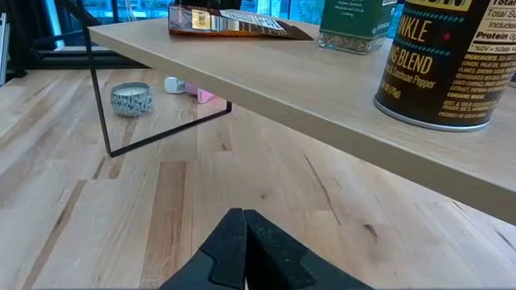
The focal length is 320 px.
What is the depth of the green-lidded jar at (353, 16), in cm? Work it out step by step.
Real size: about 5.0 cm
Endpoints: (324, 11), (389, 23)
Apparent size = sqrt((389 - 324)^2 + (23 - 11)^2) = 66 px
Depth = focal length * real size / apparent size = 320 * 5.0 / 66 = 24.2 cm
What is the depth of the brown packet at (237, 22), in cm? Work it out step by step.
Real size: about 11.6 cm
Endpoints: (168, 19), (289, 25)
Apparent size = sqrt((289 - 168)^2 + (25 - 19)^2) = 121 px
Depth = focal length * real size / apparent size = 320 * 11.6 / 121 = 30.7 cm
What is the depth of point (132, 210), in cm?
31.3
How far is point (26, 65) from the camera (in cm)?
65.7
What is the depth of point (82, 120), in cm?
47.0
